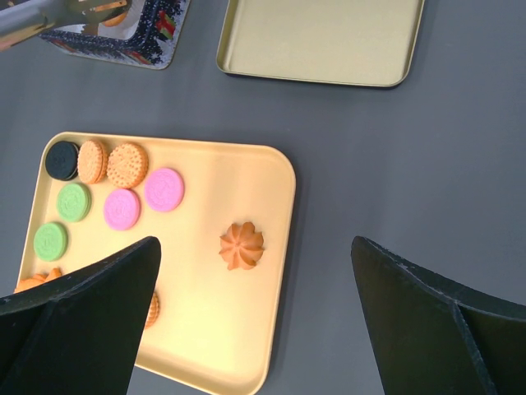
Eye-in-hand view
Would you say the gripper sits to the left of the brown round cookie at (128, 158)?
no
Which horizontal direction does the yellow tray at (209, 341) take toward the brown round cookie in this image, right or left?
left
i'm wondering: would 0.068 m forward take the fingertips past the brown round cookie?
no
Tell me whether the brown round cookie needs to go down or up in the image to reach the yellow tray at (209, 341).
down
